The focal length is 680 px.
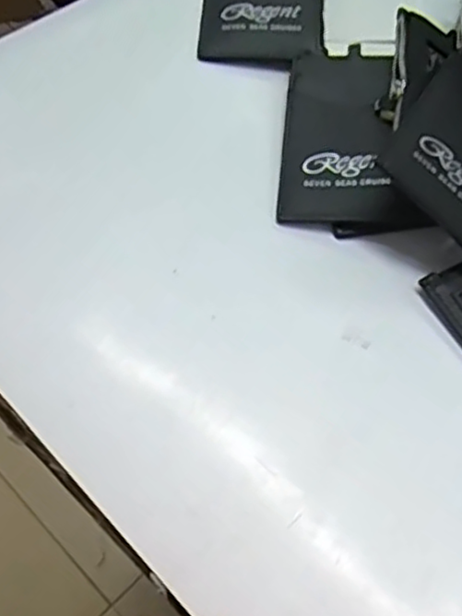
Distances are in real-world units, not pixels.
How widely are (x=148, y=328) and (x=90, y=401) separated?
41 mm

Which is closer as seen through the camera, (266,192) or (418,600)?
(418,600)

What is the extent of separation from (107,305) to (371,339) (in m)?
0.119

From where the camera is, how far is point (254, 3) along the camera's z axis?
404 mm

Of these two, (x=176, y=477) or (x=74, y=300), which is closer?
(x=176, y=477)

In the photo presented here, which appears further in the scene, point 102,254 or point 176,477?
point 102,254

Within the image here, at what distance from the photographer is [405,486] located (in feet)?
0.878

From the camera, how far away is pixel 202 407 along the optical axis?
28.5cm

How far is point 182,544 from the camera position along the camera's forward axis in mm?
258

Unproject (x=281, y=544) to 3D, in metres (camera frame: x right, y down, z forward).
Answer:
(0.019, 0.090, 0.258)

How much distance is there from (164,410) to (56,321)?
0.066m

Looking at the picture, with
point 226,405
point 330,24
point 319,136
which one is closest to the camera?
point 226,405

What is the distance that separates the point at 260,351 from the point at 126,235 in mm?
89

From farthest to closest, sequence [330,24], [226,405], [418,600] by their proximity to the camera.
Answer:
[330,24]
[226,405]
[418,600]

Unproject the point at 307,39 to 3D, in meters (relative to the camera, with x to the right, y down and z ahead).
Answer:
(0.044, -0.154, 0.392)

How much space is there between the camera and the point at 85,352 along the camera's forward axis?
0.298 meters

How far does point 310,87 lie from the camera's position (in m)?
0.368

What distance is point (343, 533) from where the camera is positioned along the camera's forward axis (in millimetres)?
259

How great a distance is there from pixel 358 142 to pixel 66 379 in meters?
0.185

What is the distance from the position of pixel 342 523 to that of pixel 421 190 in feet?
0.489

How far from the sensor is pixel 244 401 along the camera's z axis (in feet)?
0.941

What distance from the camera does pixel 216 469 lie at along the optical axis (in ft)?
0.887

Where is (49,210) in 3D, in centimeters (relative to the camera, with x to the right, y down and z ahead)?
(-8.8, -4.7, 33.8)
